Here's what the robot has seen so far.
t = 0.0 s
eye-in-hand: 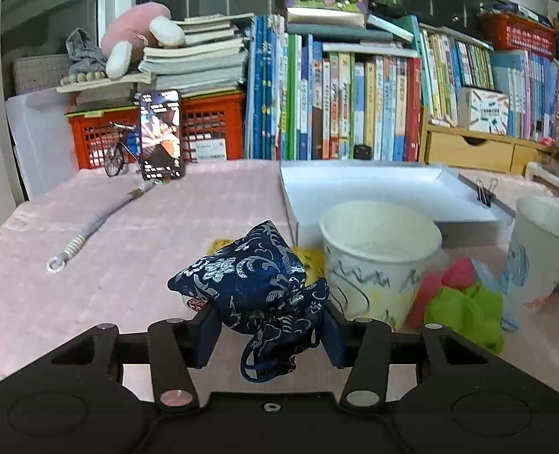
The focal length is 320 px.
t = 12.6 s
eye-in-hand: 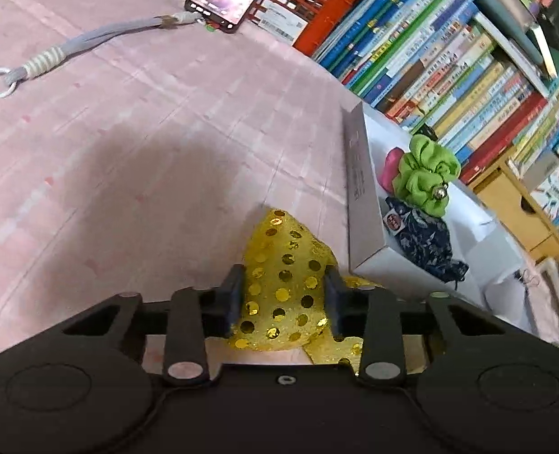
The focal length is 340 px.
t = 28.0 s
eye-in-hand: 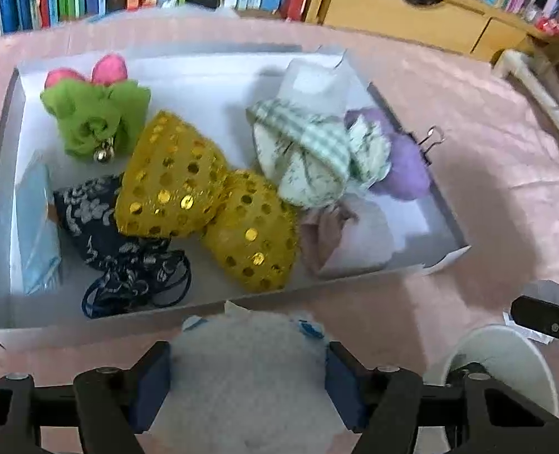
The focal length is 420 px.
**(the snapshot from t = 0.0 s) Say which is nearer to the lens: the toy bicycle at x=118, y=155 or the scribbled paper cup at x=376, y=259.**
the scribbled paper cup

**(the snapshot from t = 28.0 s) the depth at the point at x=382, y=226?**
251 mm

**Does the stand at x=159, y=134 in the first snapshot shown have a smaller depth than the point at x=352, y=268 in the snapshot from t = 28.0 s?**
nope

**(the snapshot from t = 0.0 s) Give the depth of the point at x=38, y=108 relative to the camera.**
444 mm

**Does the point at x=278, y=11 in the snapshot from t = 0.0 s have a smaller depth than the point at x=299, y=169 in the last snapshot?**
nope

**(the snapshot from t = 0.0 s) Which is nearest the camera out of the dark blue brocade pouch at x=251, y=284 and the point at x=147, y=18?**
the dark blue brocade pouch at x=251, y=284

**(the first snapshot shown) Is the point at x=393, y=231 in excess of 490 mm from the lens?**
nope

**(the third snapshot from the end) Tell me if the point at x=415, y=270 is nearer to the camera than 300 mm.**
yep

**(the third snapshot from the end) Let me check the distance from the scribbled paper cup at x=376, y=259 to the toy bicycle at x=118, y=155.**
567 mm

